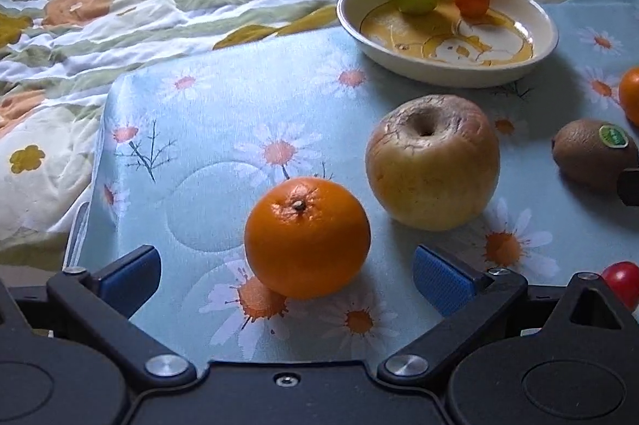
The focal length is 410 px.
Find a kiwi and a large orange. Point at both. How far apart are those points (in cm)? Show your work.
Kiwi: at (596, 156), depth ~ 19.3 cm
Large orange: at (308, 238), depth ~ 17.3 cm
Difference across the image ~ 18.1 cm
Depth difference = 19.3 - 17.3 = 2.0 cm
Straight-line distance = sqrt(difference across the image**2 + depth difference**2) = sqrt(18.1**2 + 2.0**2) = 18.2 cm
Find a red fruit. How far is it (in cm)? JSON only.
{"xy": [624, 283], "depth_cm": 14.1}
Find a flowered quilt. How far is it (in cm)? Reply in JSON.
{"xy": [20, 53], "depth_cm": 87.5}
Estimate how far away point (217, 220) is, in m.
0.241
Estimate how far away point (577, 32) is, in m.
0.338
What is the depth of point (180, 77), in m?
0.359
